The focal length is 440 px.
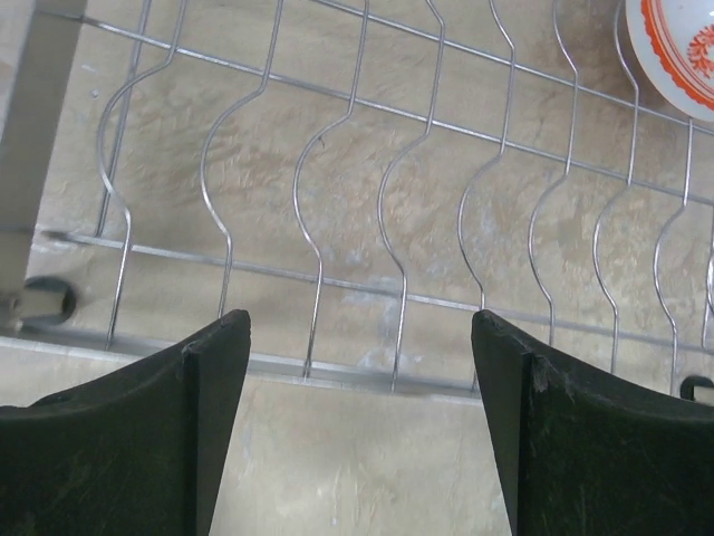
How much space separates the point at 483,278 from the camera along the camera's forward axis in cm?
25.6

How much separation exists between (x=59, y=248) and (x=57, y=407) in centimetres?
16.5

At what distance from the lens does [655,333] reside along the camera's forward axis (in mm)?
285

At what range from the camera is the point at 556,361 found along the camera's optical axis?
0.319 feet

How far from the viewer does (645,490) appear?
61mm

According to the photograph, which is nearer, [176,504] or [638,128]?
[176,504]

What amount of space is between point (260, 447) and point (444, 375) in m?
0.105

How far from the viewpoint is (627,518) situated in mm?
67

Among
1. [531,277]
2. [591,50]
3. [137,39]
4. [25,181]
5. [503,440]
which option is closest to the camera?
[503,440]

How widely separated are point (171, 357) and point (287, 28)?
0.671 ft

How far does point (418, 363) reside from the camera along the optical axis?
24.2cm

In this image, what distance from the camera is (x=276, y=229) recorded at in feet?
0.747

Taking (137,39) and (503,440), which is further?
(137,39)

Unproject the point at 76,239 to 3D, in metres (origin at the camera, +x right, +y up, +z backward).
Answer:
(-0.135, 0.016, -0.203)

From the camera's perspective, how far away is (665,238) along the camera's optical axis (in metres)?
0.293

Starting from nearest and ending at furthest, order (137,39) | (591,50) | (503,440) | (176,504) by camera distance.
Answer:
(176,504) → (503,440) → (137,39) → (591,50)

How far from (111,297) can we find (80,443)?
166 millimetres

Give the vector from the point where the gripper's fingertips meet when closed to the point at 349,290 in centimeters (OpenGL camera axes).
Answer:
(-0.7, 0.7, -8.5)

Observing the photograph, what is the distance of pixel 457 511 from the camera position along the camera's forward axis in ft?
0.794

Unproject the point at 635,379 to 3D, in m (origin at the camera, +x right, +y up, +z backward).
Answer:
(0.174, -0.068, -0.279)

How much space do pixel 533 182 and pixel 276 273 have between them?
0.166 m

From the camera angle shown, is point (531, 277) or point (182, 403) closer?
point (182, 403)

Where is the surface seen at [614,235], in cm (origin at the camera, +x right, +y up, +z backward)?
(16.2, 2.5, -28.2)

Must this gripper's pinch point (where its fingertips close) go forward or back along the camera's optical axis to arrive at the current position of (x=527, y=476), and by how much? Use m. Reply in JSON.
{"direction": "back", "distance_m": 0.048}

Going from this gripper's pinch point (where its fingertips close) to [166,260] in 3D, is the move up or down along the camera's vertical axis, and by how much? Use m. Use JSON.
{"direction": "up", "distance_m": 0.022}

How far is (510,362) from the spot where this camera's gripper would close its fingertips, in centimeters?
5.5

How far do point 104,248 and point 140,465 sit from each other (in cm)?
16.1
